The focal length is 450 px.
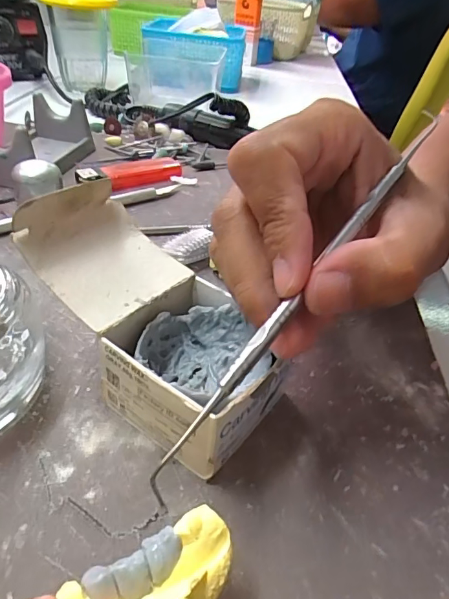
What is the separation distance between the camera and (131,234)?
0.646ft

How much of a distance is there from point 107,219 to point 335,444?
0.132 meters

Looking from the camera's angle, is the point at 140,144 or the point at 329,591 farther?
the point at 140,144

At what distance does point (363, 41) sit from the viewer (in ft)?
3.747

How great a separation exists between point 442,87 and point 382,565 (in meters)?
1.318

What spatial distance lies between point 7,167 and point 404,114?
1130 millimetres

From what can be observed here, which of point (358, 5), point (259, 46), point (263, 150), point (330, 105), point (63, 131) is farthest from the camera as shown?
point (358, 5)

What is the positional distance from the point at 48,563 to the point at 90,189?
13.2 cm

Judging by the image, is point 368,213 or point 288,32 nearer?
point 368,213

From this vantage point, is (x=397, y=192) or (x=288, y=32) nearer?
(x=397, y=192)

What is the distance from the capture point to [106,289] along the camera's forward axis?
17.2 cm

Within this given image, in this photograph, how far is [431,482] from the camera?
164 mm

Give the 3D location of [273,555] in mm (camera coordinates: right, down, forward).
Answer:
(15, 80, 139)

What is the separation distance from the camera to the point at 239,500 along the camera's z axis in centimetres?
15.2

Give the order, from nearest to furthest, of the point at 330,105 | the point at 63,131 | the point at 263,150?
the point at 263,150
the point at 330,105
the point at 63,131

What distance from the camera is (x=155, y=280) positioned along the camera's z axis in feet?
0.603

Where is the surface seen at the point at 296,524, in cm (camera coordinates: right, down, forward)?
(2.4, 7.4, 14.7)

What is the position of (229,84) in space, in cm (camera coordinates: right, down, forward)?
(0.7, -27.7, 57.6)

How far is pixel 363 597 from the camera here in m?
0.132

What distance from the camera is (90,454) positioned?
0.161 m

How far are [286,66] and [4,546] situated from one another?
83.0cm

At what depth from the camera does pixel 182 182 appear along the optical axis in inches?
13.72

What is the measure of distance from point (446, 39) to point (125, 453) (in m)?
1.259
